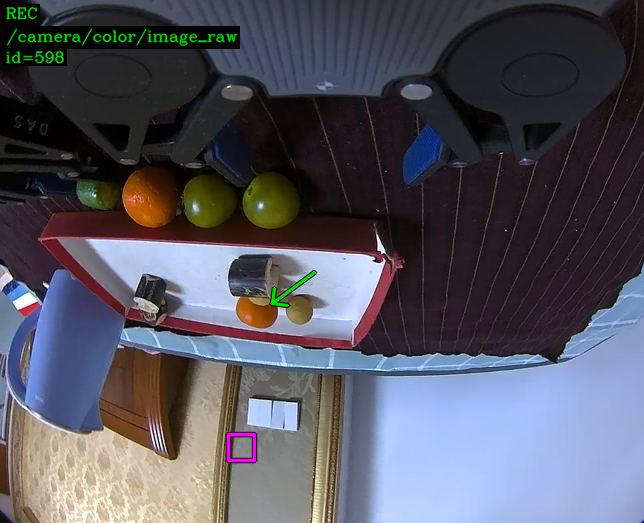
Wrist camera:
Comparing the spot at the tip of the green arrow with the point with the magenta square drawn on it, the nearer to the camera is the spot at the tip of the green arrow.
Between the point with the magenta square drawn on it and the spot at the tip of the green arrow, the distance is seventy-nine centimetres.
